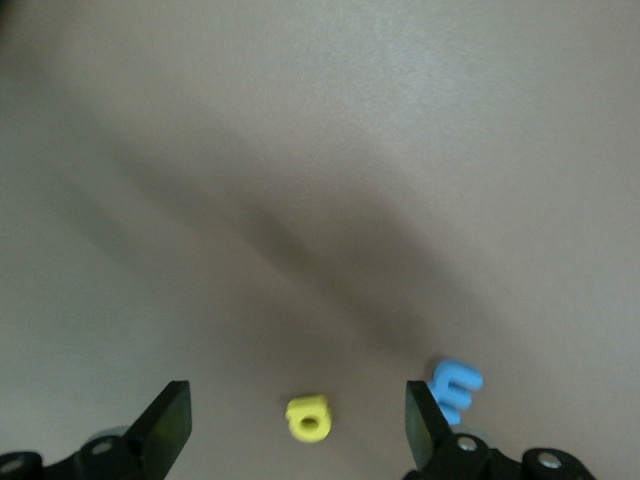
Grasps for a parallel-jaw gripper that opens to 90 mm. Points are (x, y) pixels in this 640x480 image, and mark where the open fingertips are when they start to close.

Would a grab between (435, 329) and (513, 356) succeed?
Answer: No

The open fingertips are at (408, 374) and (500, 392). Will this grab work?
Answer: Yes

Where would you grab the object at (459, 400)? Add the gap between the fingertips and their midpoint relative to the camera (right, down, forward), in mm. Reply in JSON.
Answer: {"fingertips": [[412, 374], [486, 402]], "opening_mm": 46, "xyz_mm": [72, 82, 220]}

